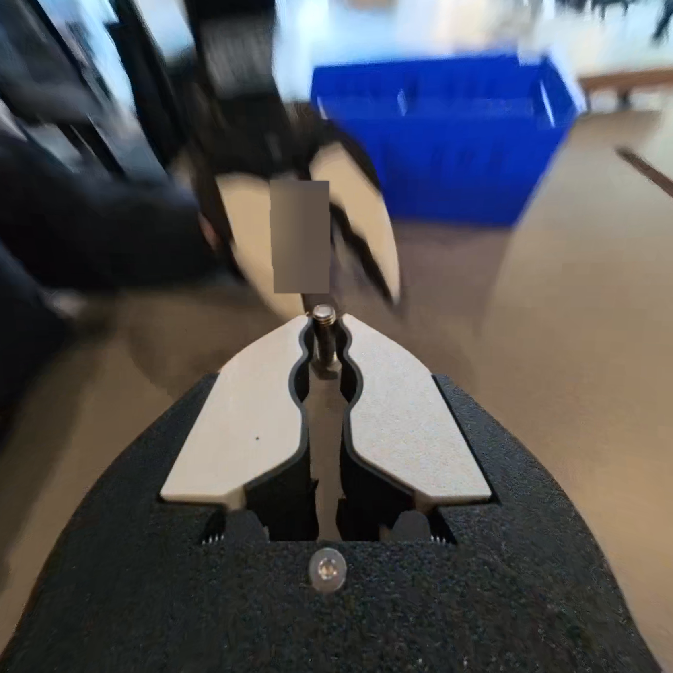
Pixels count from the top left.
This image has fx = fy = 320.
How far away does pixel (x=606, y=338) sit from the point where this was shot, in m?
It's about 0.228 m away.
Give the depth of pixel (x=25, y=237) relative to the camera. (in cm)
Maybe 25.8 cm.
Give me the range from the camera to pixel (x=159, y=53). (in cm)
The depth is 43.1 cm.
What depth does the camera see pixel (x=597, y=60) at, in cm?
The depth is 53.3 cm.
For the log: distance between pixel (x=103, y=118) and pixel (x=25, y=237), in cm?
250.5 cm or so.
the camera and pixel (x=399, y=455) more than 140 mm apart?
nope
